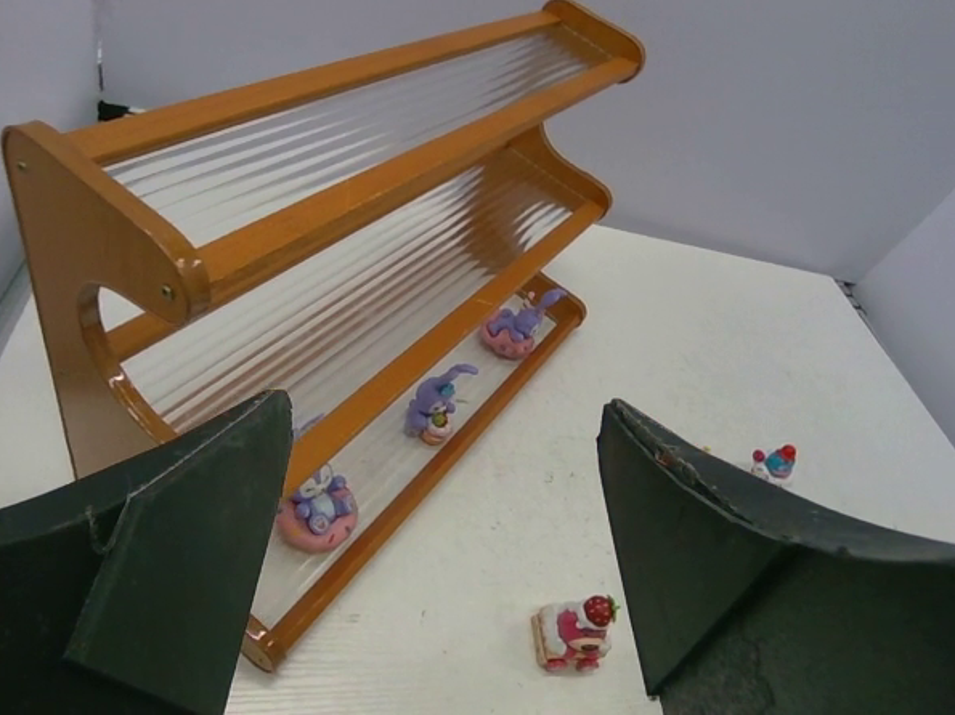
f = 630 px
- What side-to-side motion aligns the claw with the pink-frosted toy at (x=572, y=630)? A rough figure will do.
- 8 centimeters right.
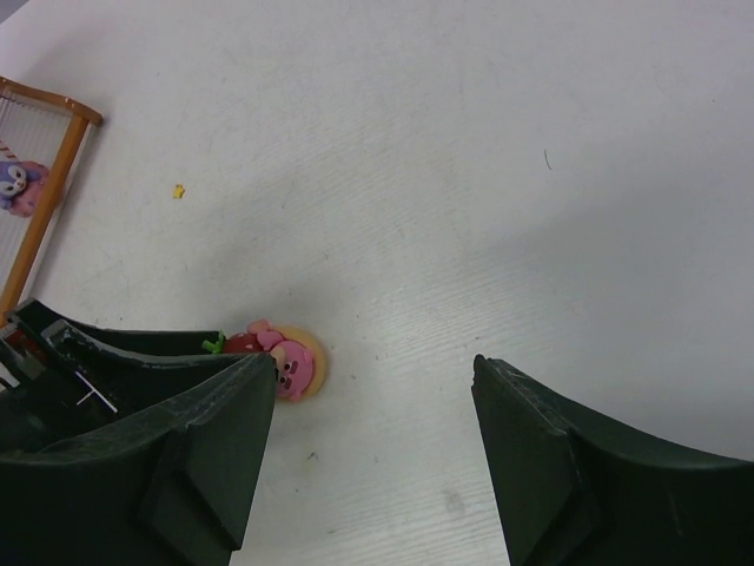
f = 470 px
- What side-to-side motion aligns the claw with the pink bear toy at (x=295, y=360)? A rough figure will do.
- 5 centimeters left.
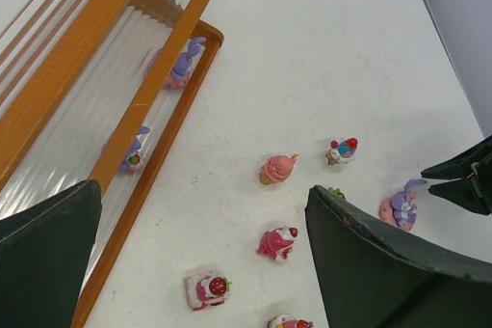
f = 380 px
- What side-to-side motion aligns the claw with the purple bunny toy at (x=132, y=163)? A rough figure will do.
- 11 centimeters left.
